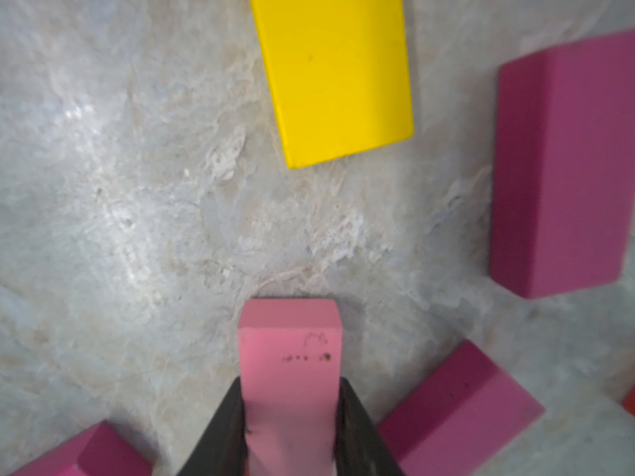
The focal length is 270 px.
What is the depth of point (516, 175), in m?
0.075
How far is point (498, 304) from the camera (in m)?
0.097
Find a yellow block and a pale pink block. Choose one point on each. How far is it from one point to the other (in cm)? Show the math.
Yellow block: at (332, 44), depth ≈ 5.9 cm
Pale pink block: at (289, 331), depth ≈ 7.2 cm
Gap in the image plane ≈ 6.4 cm
Depth gap = 7.2 - 5.9 = 1.3 cm
Distance = sqrt(gap in the image plane^2 + depth gap^2) = sqrt(6.4^2 + 1.3^2) = 6.5 cm
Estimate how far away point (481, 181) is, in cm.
8.3
